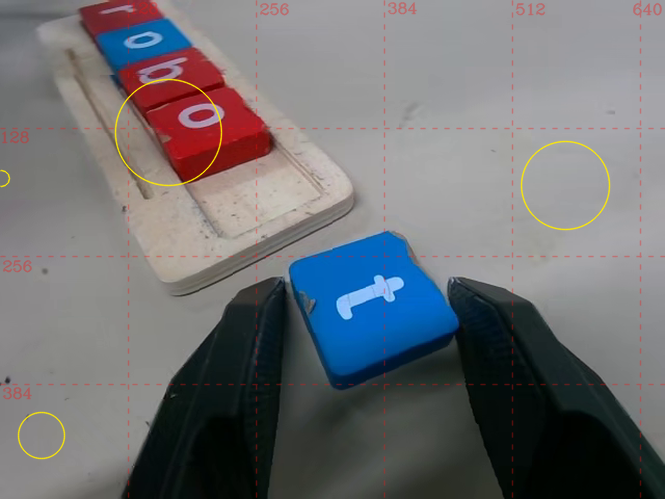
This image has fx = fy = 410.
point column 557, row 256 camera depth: 103 millimeters
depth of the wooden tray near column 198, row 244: 103 millimeters
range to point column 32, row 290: 100 millimeters
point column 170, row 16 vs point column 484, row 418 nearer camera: point column 484, row 418
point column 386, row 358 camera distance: 81 millimeters
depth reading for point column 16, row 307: 98 millimeters
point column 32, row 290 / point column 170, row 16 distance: 143 millimeters
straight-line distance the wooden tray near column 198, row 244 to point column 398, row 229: 52 millimeters
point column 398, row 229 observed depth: 111 millimeters
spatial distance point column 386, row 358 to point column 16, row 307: 88 millimeters
